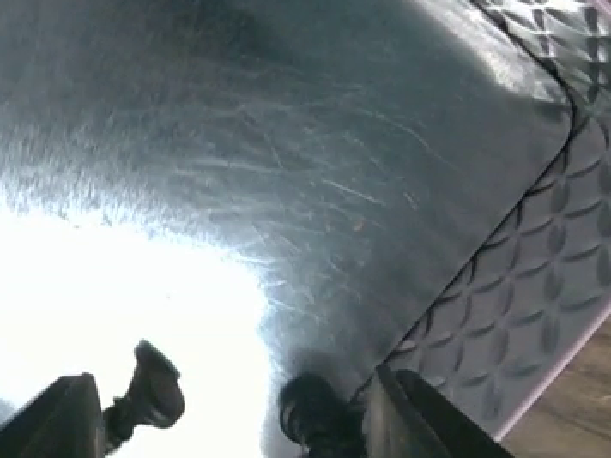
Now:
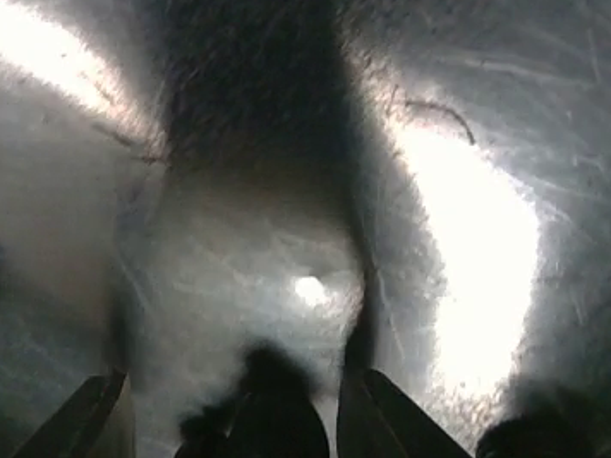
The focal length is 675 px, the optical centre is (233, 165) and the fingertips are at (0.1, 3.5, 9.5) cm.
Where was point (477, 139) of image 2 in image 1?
[235, 201]
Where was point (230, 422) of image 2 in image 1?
[129, 393]
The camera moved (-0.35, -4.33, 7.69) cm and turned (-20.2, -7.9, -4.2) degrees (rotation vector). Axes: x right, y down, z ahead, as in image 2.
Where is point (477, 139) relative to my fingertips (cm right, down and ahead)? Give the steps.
Same point in image 1: (235, 201)
Lens distortion: small
With the camera's turn undone = (235, 201) rotated by (20.2, 7.9, 4.2) degrees = (338, -41)
Parallax in y = -41 - 139 = -180 px
Pixels from centre = -41 - 165 = -206 px
Depth = (focal length * move down - pixels from centre * move ahead) / parallax = (675 * (-4.33) - (-206) * 7.69) / (-180) = (-2922.75 - (-1584.14)) / (-180) = -1338.61 / (-180) = 7.4 cm
Right of the camera = (x - centre x) * depth / focal length = (477 - 233) * 7.4 / 675 = 2.7 cm
Down from the camera = (y - centre y) * depth / focal length = (139 - 165) * 7.4 / 675 = -0.3 cm
From the fingertips = (right, down, depth) - fingertips = (2.7, -0.3, 7.4) - (0.1, 3.5, 9.5) = (2.6, -3.8, -2.1) cm
Between the fingers? no
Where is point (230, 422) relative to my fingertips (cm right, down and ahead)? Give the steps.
Same point in image 1: (129, 393)
Lens distortion: small
With the camera's turn undone = (129, 393) rotated by (20.2, 7.9, 4.2) degrees = (220, 141)
Parallax in y = 141 - 422 = -281 px
Pixels from centre = 141 - 165 = -24 px
Depth = (focal length * move down - pixels from centre * move ahead) / parallax = (675 * (-4.33) - (-24) * 7.69) / (-281) = (-2922.75 - (-184.56)) / (-281) = -2738.19 / (-281) = 9.7 cm
Right of the camera = (x - centre x) * depth / focal length = (230 - 233) * 9.7 / 675 = 0.0 cm
Down from the camera = (y - centre y) * depth / focal length = (422 - 165) * 9.7 / 675 = 3.7 cm
From the fingertips = (right, down, depth) - fingertips = (0.0, 3.7, 9.7) - (0.1, 3.5, 9.5) = (-0.1, 0.2, 0.2) cm
Between the fingers? yes
